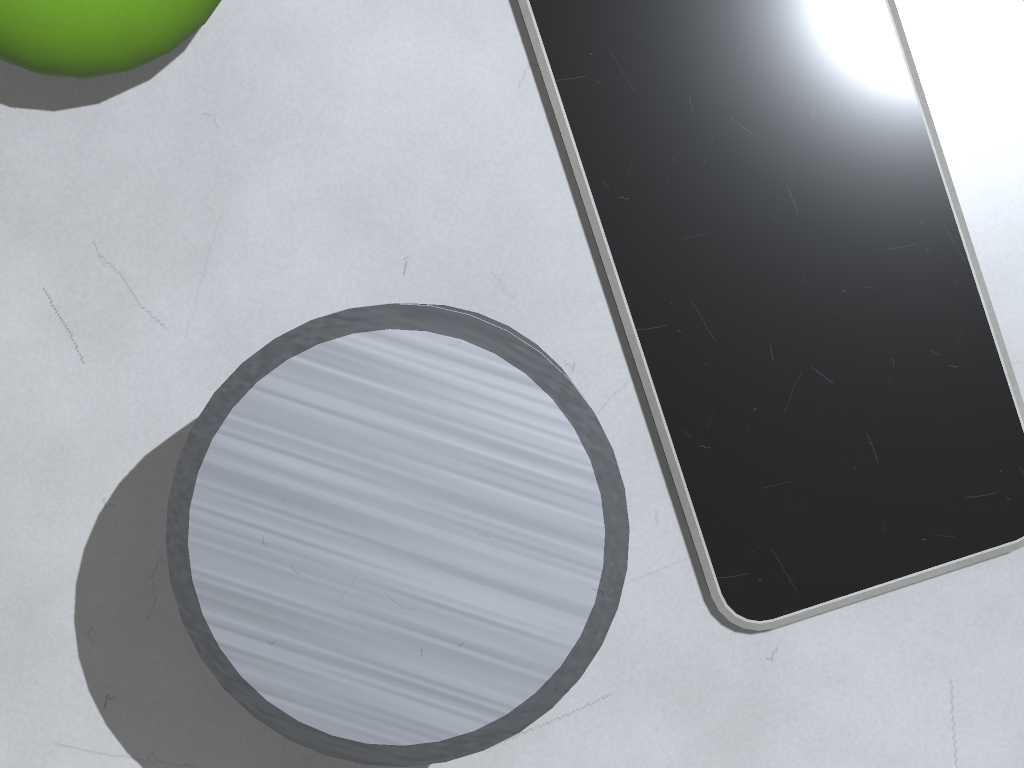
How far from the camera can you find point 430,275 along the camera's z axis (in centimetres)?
58.2

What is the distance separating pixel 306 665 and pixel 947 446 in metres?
0.157

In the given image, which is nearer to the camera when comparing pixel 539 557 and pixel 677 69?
pixel 539 557

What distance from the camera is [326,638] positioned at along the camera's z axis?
1.553 ft

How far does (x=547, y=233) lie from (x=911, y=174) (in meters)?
0.071

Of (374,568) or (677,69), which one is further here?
(677,69)

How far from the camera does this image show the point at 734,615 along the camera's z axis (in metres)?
0.575

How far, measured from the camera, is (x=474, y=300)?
1.909 ft

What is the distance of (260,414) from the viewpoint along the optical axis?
47.2 centimetres

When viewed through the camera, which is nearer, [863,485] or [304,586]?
[304,586]

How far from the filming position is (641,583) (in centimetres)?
58.3

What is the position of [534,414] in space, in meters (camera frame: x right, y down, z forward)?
(0.004, 0.005, 0.472)

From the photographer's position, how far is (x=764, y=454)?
0.574 metres

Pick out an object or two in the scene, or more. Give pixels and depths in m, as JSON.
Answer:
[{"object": "can", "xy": [398, 534], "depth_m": 0.473}]

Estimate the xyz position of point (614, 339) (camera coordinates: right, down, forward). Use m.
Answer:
(0.020, -0.009, 0.582)

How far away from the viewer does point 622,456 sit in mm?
583

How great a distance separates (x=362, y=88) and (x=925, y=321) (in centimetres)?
11.8

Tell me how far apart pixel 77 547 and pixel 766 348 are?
0.457 feet
